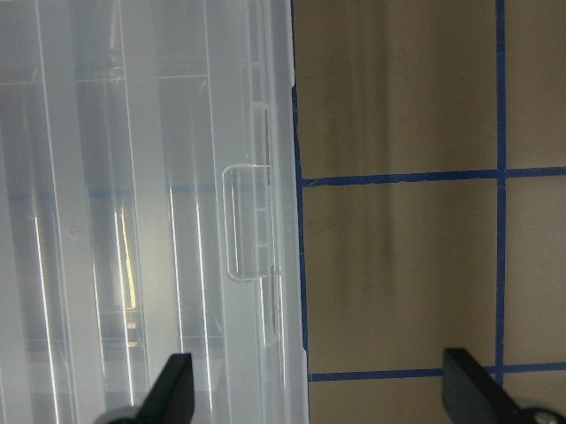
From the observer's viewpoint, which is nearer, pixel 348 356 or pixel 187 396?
pixel 187 396

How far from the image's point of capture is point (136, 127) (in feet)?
1.488

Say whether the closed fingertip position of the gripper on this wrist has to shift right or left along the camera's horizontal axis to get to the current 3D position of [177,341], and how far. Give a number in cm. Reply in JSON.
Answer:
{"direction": "left", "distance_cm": 13.3}

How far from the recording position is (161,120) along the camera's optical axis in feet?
1.479

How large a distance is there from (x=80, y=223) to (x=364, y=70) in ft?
1.184

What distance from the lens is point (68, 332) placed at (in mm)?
470

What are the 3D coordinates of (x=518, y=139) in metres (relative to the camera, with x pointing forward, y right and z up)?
(0.471, 0.268, 0.084)

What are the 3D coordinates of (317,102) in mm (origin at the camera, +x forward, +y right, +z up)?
(470, 38, 125)

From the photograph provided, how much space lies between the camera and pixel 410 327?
495 mm

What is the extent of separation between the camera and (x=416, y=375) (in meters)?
0.503

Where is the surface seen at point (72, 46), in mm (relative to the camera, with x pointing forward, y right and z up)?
(432, -223, 175)

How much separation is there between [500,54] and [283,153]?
1.047ft

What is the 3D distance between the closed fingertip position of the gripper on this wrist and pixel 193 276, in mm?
318

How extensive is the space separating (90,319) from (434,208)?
415mm

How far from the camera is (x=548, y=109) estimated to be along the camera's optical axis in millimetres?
467

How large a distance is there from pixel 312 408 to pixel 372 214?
0.824ft

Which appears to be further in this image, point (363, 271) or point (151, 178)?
point (363, 271)

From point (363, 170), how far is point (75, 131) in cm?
32.2

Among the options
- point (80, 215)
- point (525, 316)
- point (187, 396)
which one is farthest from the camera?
point (525, 316)

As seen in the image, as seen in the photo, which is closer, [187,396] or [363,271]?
[187,396]

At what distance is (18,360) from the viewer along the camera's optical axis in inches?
18.72

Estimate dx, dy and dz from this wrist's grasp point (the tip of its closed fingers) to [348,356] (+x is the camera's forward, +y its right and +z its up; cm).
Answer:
(34.0, 6.6, -11.8)

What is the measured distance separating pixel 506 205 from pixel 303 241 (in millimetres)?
240

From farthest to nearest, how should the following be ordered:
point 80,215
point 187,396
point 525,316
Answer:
point 525,316, point 80,215, point 187,396

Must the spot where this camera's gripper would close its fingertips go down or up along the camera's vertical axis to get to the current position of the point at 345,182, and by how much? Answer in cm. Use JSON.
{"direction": "up", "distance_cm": 9.2}

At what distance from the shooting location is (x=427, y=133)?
47.2 centimetres

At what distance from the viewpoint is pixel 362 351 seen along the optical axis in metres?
0.499
